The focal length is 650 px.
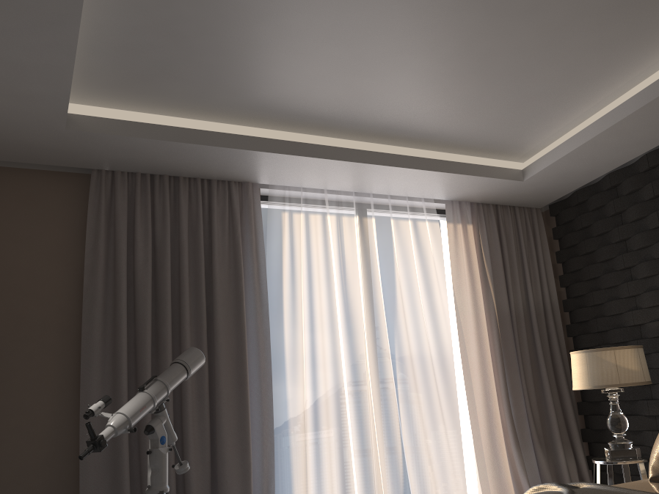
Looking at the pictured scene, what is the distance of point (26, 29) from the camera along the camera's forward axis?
252 centimetres

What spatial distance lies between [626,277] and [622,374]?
1.02 m

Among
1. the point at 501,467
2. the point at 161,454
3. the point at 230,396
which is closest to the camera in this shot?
the point at 161,454

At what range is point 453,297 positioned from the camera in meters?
4.76

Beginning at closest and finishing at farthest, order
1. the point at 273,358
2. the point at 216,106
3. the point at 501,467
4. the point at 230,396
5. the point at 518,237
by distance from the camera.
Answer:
the point at 216,106, the point at 230,396, the point at 273,358, the point at 501,467, the point at 518,237

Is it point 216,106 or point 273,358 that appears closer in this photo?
point 216,106

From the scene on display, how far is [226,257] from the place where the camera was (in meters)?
4.12

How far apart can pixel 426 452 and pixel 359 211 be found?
1.74 m

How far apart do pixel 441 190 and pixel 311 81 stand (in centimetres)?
167

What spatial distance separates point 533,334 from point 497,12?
289 cm

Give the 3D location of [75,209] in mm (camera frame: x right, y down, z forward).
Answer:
(-1460, -217, 3957)

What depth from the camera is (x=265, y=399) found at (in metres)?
3.98

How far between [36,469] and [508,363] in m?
3.10

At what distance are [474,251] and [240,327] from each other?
193 cm

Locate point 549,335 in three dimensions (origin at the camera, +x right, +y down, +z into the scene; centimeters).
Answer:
(175, 71, 501)

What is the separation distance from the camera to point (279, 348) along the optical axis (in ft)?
13.7

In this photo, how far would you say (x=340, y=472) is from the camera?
13.6 ft

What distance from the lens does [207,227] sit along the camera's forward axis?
13.6 feet

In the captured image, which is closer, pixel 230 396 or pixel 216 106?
pixel 216 106

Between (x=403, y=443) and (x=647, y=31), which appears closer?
(x=647, y=31)

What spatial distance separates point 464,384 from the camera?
15.2 feet

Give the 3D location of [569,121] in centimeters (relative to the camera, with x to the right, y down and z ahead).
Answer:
(153, -81, 397)

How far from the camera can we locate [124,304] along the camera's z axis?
12.4 ft
